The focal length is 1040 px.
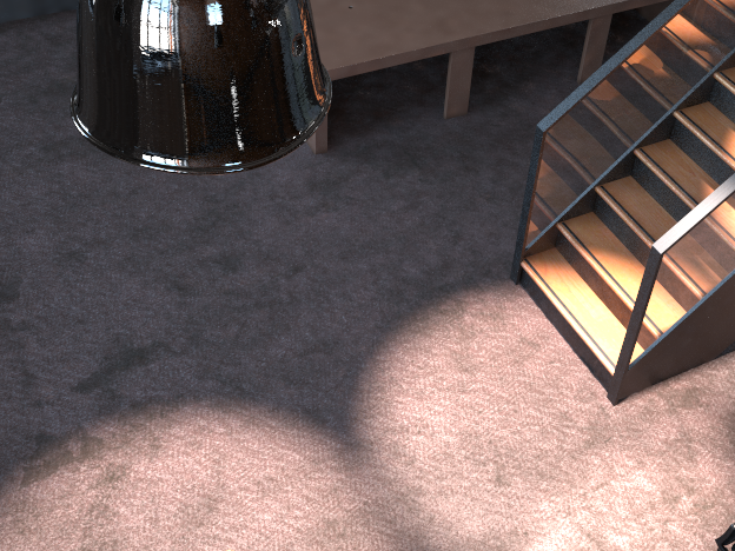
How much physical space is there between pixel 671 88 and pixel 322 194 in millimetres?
2570

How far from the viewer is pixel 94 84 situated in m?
1.71

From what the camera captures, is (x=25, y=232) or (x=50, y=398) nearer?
(x=50, y=398)

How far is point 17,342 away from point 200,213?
1537 mm

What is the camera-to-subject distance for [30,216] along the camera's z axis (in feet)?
23.9

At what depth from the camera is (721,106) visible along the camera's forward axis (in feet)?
21.4

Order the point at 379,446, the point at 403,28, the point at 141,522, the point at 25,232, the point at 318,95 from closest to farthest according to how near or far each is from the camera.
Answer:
the point at 318,95 → the point at 141,522 → the point at 379,446 → the point at 25,232 → the point at 403,28

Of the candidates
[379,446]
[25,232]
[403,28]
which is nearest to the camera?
[379,446]

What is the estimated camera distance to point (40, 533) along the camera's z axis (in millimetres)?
5571

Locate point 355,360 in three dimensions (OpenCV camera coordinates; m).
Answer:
(-0.07, 0.52, 6.45)

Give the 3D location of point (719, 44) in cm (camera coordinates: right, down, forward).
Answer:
(217, -143, 629)

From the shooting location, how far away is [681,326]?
6026mm

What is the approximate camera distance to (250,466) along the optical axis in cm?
589

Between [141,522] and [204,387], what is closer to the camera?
[141,522]

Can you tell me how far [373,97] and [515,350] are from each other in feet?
9.22

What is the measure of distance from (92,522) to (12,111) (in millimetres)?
3765

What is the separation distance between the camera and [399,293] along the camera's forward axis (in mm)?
6855

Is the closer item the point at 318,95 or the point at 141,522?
the point at 318,95

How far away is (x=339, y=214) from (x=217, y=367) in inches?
62.2

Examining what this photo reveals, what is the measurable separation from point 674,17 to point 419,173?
242 cm

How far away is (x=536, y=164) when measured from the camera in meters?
6.23

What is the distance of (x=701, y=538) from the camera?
561 cm

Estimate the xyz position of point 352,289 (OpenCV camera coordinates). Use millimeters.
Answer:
(-94, 89, 6886)
